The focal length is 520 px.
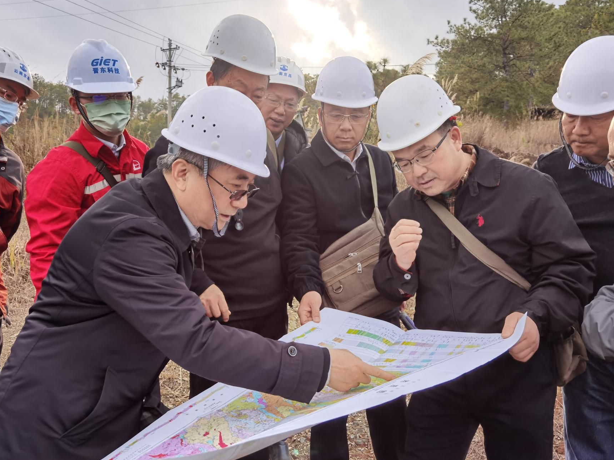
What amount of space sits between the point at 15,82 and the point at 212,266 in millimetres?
1791

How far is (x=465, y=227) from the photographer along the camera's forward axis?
2.04 m

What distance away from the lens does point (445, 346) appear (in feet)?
5.76

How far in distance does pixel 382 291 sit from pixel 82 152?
1.76 m

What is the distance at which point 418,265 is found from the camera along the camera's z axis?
7.05ft

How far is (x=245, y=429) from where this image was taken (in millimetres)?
1472

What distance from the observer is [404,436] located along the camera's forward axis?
272 cm

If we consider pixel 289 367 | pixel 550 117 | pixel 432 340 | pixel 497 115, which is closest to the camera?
pixel 289 367

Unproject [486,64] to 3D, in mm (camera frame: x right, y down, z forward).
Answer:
(9757, -9010, 28235)

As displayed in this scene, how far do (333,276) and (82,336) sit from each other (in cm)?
129

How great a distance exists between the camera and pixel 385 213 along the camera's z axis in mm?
2881

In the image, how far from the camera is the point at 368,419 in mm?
2699

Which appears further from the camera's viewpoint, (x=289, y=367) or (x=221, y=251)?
(x=221, y=251)

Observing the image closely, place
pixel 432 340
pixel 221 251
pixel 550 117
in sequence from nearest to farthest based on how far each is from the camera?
pixel 432 340, pixel 221 251, pixel 550 117

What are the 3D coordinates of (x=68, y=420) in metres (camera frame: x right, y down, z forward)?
(-0.70, 0.56, 1.51)

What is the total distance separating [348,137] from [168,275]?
5.14 ft

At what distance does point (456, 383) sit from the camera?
1.98m

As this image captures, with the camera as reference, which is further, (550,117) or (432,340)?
(550,117)

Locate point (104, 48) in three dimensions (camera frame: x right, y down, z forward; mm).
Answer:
(-1207, -1082, 3093)

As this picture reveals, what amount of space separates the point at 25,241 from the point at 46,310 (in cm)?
673

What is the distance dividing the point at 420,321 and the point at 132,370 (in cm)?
117

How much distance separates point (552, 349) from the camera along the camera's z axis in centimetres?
204
